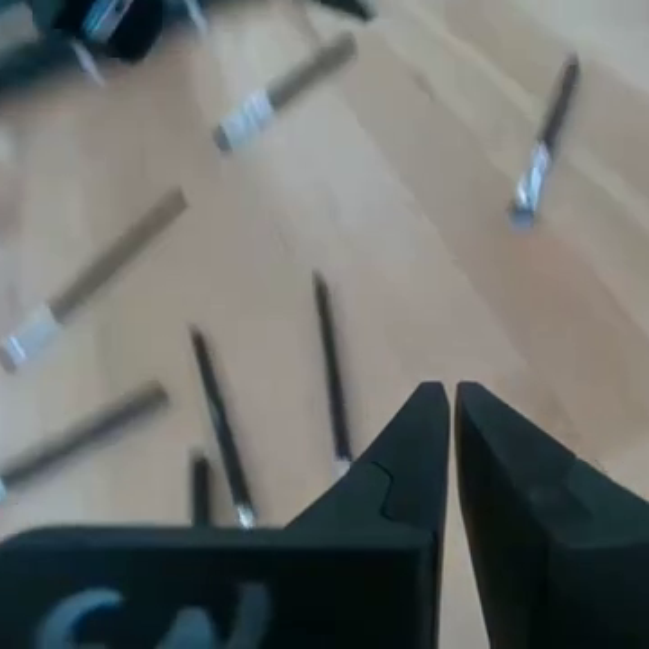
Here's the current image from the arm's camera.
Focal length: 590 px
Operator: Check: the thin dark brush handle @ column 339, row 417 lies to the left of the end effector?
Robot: yes
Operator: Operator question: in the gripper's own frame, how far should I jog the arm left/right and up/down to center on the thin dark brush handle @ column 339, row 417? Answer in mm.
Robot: left 34, down 69
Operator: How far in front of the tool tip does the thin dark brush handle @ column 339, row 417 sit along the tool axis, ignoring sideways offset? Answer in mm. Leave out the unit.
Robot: 124
